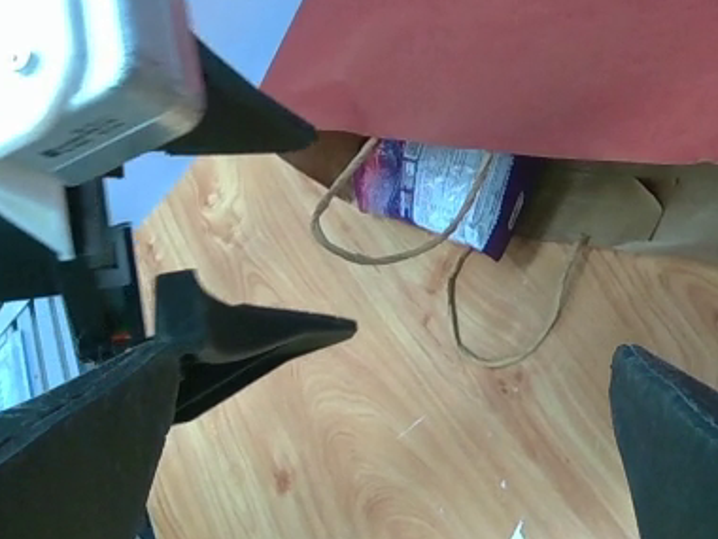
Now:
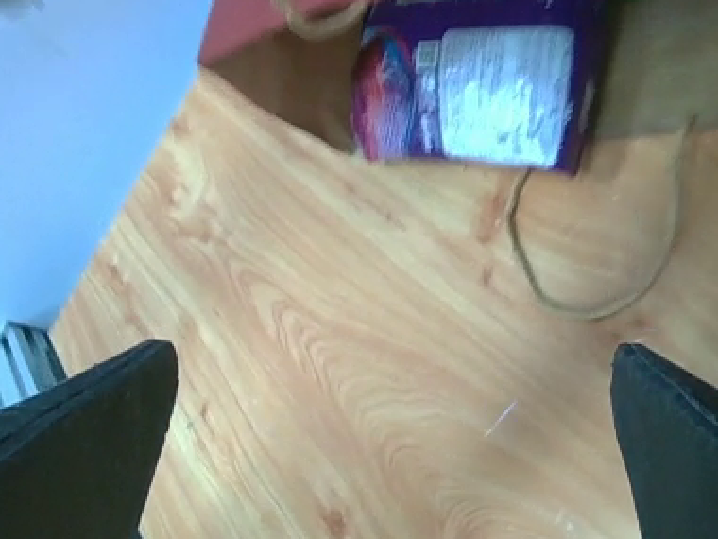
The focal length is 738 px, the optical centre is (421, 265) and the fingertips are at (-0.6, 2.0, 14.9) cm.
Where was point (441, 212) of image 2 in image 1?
[405, 263]
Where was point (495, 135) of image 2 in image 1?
[449, 218]
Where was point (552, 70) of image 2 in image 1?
[496, 182]
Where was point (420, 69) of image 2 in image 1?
[405, 158]
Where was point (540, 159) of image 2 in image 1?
[475, 244]
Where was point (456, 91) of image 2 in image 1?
[428, 180]
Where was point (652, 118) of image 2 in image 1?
[560, 230]
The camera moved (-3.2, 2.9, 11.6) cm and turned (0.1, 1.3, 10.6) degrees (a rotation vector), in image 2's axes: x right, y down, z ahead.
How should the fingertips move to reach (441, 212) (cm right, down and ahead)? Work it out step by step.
Match in image 1: (405, 263)
Lens distortion: small
Without the rotation = (405, 263) rotated by (-0.1, -1.3, -10.6) degrees = (388, 269)
Parallax in y = 269 - 212 = 57 px
Pixels from centre = 269 - 265 = 4 px
Depth = (focal length * move down - pixels from centre * move ahead) / parallax = (738 * 2.9 - 4 * 11.6) / 57 = (2140.2 - 46.4) / 57 = 2093.8 / 57 = 36.7 cm
Right of the camera = (x - centre x) * depth / focal length = (441 - 421) * 36.7 / 738 = 1.0 cm
Down from the camera = (y - centre y) * depth / focal length = (212 - 265) * 36.7 / 738 = -2.6 cm
From the fingertips = (right, down, depth) - fingertips = (1.0, -2.6, 36.7) - (-0.6, 2.0, 14.9) = (1.6, -4.6, 21.8) cm
Is that point where the fingertips would close? no
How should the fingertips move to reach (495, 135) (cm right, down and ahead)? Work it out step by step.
Match in image 1: (449, 218)
Lens distortion: small
Without the rotation = (449, 218) rotated by (-0.1, -1.3, -10.6) degrees = (423, 217)
Parallax in y = 217 - 135 = 82 px
Pixels from centre = 217 - 265 = -48 px
Depth = (focal length * move down - pixels from centre * move ahead) / parallax = (738 * 2.9 - (-48) * 11.6) / 82 = (2140.2 - (-556.8)) / 82 = 2697 / 82 = 32.9 cm
Right of the camera = (x - centre x) * depth / focal length = (495 - 421) * 32.9 / 738 = 3.3 cm
Down from the camera = (y - centre y) * depth / focal length = (135 - 265) * 32.9 / 738 = -5.8 cm
From the fingertips = (right, down, depth) - fingertips = (3.3, -5.8, 32.9) - (-0.6, 2.0, 14.9) = (3.9, -7.8, 18.0) cm
Is that point where the fingertips would close? no
